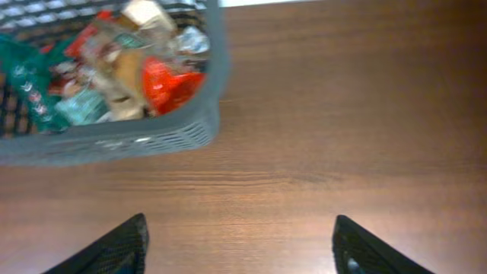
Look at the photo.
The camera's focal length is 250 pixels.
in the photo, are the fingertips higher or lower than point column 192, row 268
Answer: Higher
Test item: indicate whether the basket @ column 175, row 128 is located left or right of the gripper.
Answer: Left
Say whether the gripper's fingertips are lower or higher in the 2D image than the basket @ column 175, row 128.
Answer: Lower
